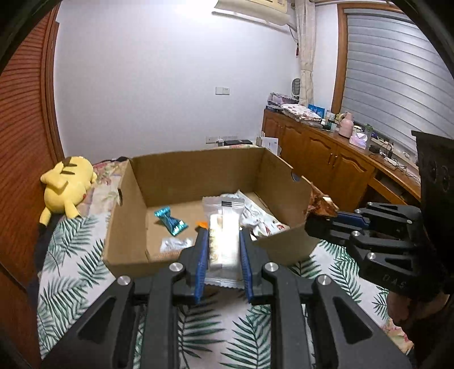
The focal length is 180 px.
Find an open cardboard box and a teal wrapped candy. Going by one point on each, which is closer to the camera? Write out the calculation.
Open cardboard box: pixel (132, 255), depth ≈ 20.0 cm
Teal wrapped candy: pixel (170, 219), depth ≈ 32.6 cm
Depths: 20.0 < 32.6
Answer: open cardboard box
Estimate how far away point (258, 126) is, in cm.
219.9
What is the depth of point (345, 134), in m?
1.288
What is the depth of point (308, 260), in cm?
28.2
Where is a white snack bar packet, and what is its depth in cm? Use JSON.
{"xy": [223, 235], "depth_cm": 11.4}
